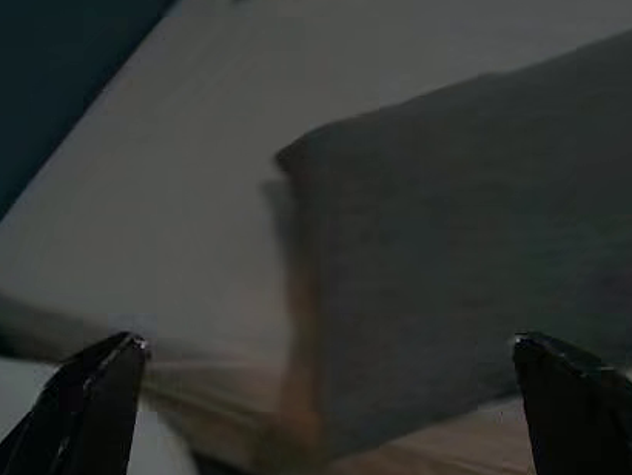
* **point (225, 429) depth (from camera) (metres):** 0.545
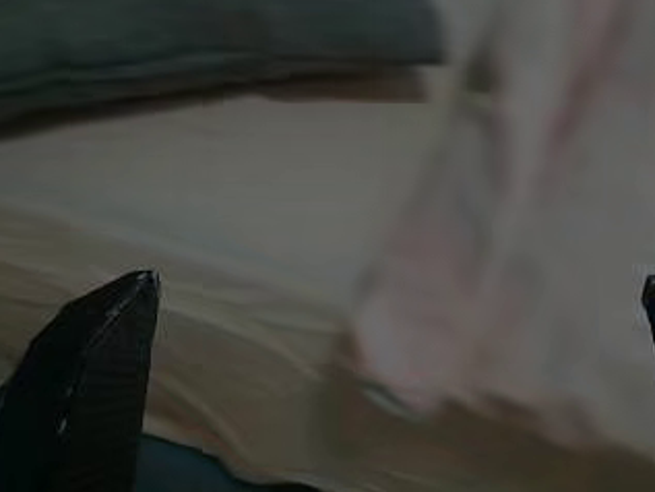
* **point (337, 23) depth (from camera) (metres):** 0.405
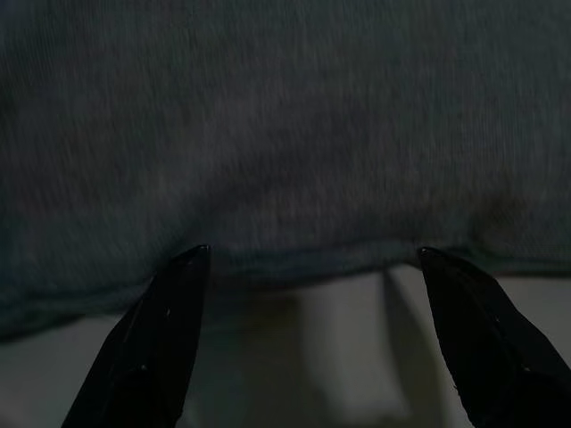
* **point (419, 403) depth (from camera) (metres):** 0.120
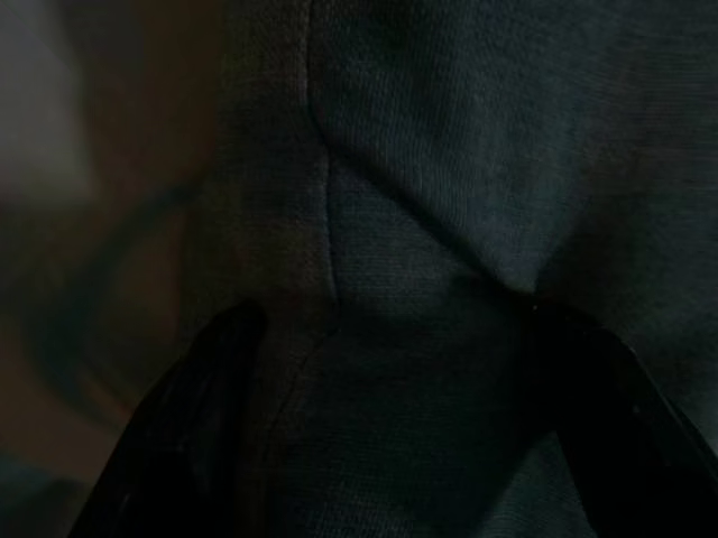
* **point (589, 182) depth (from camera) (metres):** 0.095
